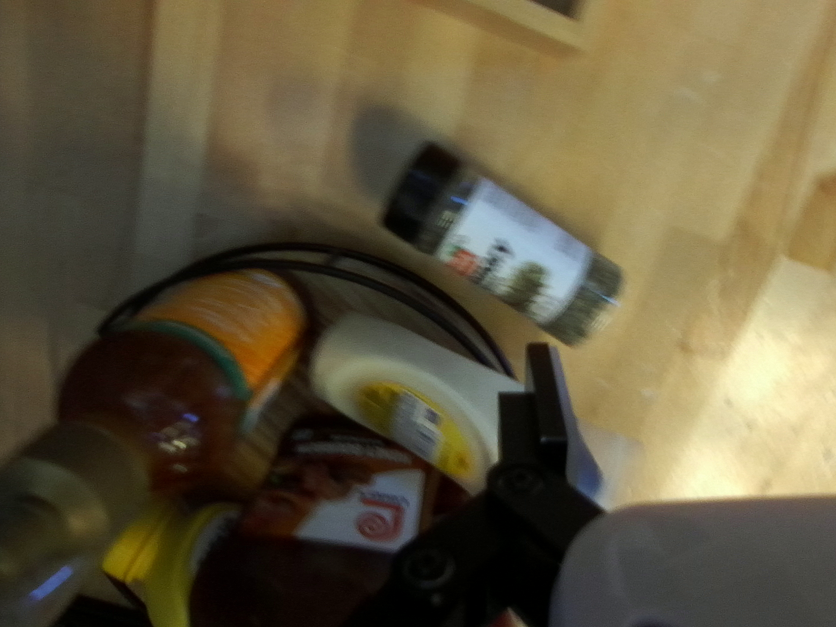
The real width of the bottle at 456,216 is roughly 4.0 centimetres.
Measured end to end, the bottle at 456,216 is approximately 10.6 centimetres.
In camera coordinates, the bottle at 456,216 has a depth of 25.5 centimetres.
